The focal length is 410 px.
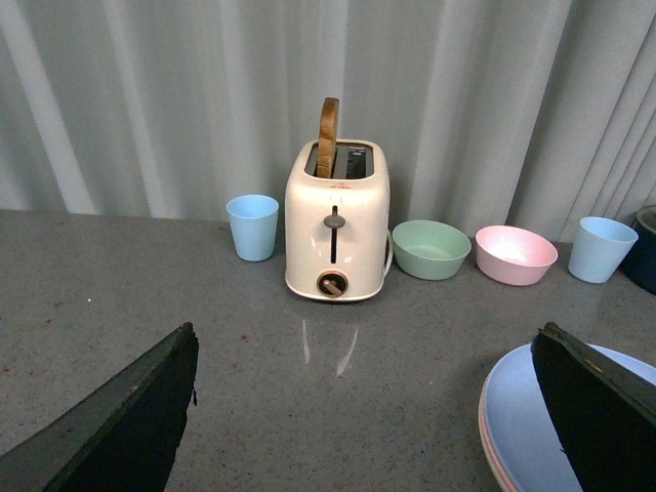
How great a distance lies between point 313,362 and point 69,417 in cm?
41.3

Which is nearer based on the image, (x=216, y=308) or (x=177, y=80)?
(x=216, y=308)

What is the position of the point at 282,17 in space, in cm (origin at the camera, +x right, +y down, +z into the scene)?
(-6.5, -33.8, 58.6)

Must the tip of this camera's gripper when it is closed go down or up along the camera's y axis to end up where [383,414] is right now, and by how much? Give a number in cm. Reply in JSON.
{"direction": "down", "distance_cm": 14.2}

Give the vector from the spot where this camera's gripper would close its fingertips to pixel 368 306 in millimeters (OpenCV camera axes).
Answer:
(46, 53, 454)

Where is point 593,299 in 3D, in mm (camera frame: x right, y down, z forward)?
(383, 69, 583)

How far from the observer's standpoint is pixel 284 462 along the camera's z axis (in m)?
0.363

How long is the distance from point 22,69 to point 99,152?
0.513 ft

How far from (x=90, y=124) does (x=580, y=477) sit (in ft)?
2.628

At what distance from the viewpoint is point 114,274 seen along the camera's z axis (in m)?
0.605

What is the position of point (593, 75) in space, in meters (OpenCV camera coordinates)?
(0.372, -0.247, 0.566)

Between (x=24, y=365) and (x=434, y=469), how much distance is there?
0.446 meters

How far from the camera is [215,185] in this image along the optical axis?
2.402 feet

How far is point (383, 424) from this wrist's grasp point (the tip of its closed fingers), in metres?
0.335

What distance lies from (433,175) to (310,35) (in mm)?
291

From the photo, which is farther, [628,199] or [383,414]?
[628,199]

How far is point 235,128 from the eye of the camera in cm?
64.8

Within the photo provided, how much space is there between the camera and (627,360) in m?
0.416

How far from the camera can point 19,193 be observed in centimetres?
75.7

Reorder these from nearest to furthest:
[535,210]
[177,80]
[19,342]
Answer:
[19,342] → [177,80] → [535,210]

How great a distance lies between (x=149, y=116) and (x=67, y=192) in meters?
0.237

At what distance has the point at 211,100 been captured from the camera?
64.2 cm

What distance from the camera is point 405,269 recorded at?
2.048 ft

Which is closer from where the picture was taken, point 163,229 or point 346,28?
point 346,28

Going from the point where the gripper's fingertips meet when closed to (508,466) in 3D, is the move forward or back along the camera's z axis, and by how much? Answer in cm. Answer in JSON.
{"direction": "forward", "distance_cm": 25.3}

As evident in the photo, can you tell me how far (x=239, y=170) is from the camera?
689mm

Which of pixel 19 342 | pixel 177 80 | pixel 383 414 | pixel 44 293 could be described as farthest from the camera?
pixel 177 80
